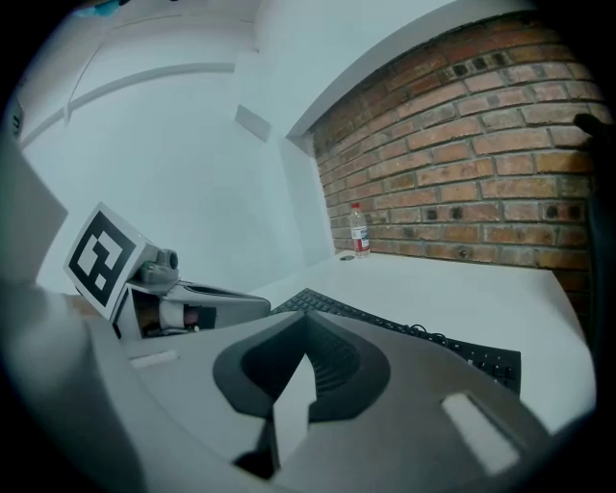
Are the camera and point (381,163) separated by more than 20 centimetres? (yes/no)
Yes
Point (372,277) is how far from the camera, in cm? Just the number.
40.5
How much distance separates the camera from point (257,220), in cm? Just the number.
74.6
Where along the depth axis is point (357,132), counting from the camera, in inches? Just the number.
19.6
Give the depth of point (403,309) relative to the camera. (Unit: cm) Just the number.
24.4
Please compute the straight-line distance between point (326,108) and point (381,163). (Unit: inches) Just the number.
13.7
